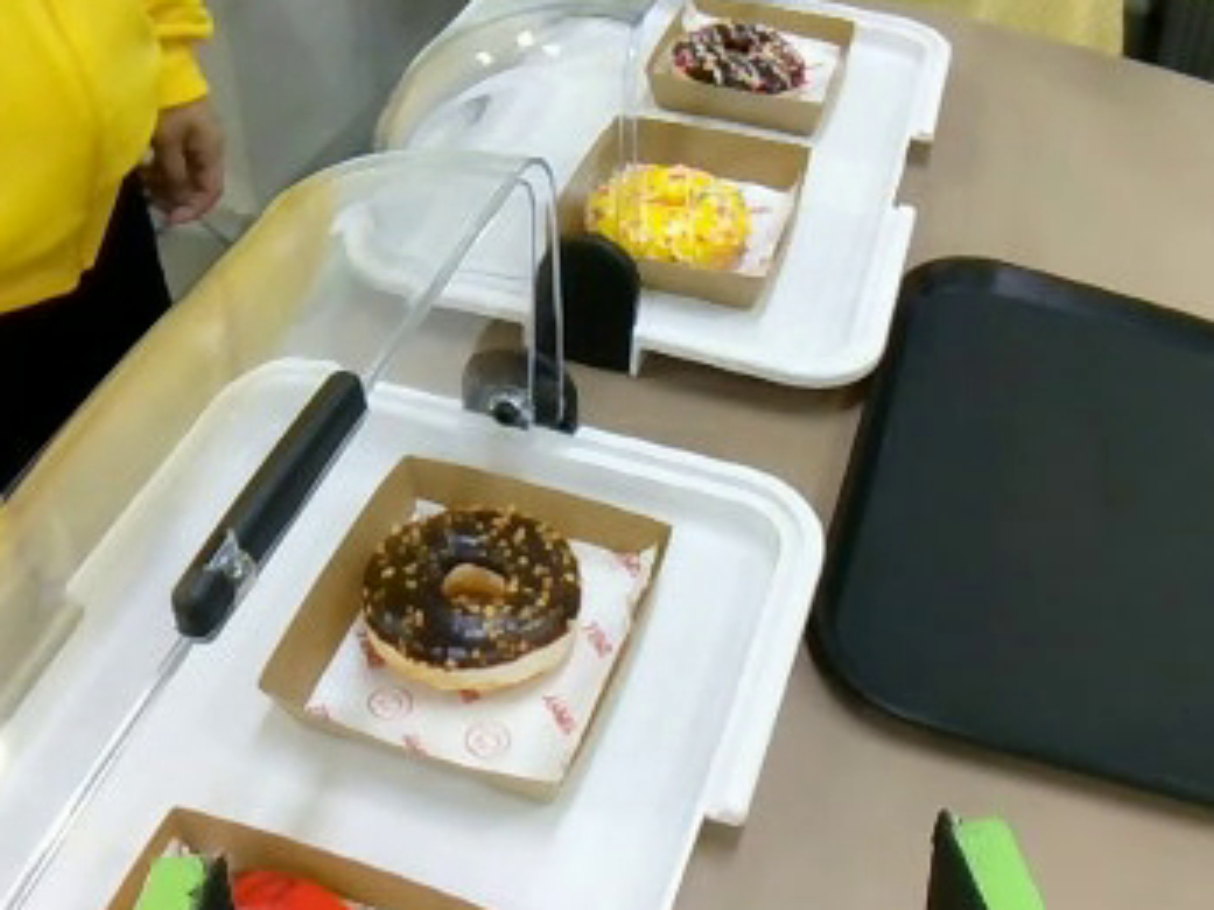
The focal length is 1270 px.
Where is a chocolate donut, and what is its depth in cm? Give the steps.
Position in the image: (474, 586)
Edges: (365, 600), (579, 600)
Size in pixels = 579 − 365 = 214 px
True size ≈ 8.9 cm
Distance = focal length × true size / size in pixels = 1270 × 8.9 / 214 = 52.8 cm
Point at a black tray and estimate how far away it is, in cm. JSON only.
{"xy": [1082, 579], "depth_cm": 55.9}
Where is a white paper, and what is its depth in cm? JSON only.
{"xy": [523, 729], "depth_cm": 50.7}
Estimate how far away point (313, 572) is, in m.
0.57
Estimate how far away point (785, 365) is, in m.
0.63
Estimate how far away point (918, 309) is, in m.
0.70
